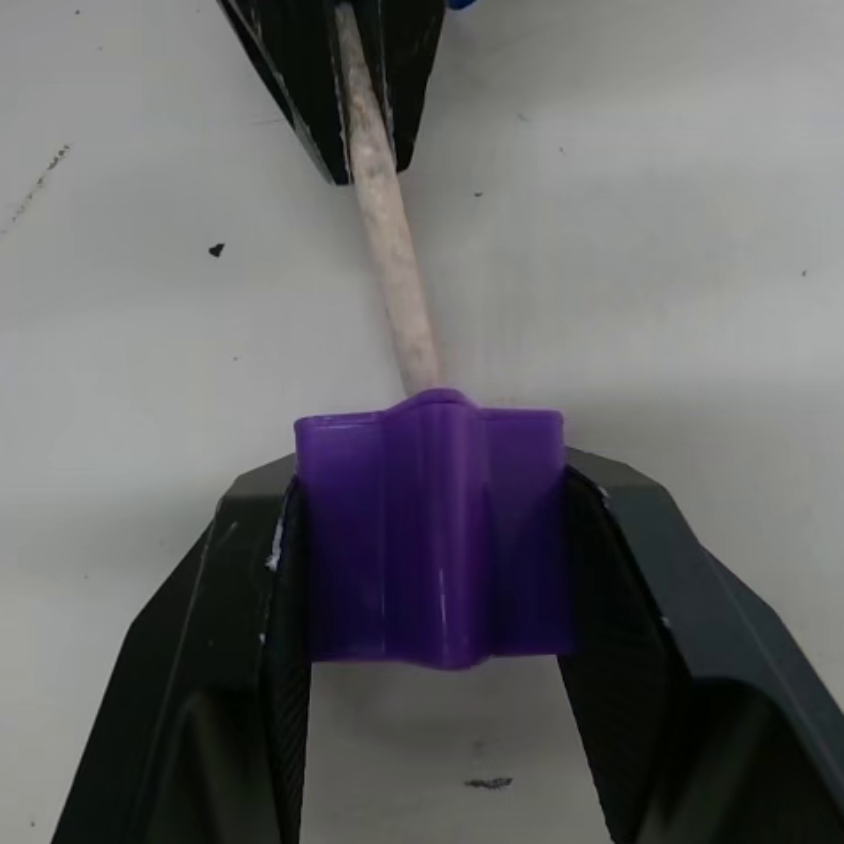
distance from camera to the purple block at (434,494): 3.0in.
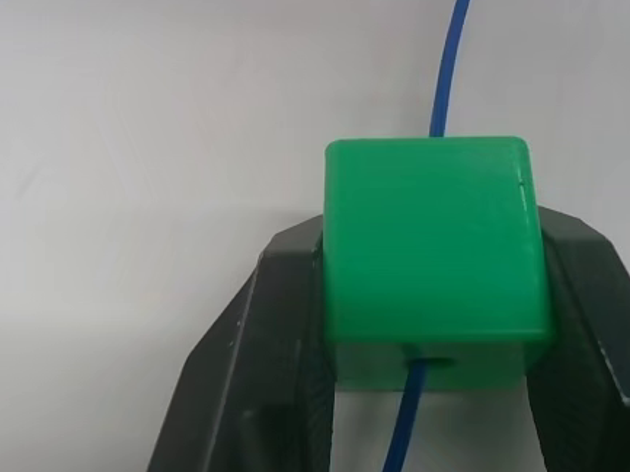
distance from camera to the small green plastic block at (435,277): 2.8in.
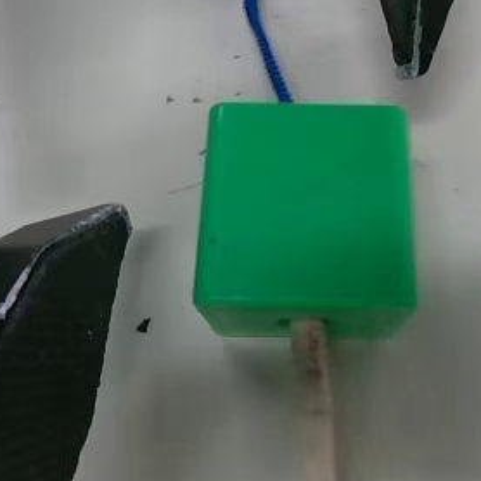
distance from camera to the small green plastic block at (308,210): 3.5in.
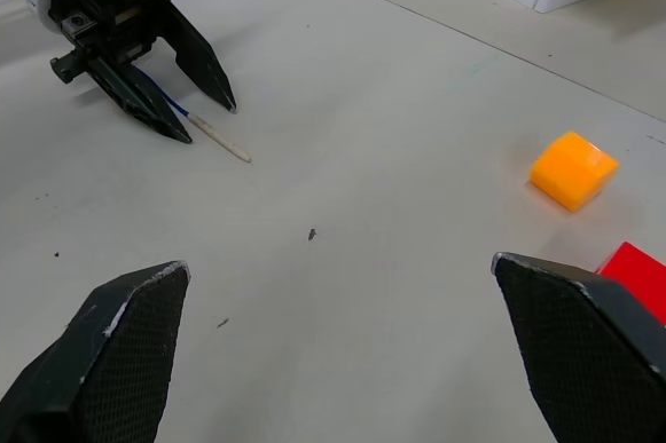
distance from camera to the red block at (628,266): 7.0in.
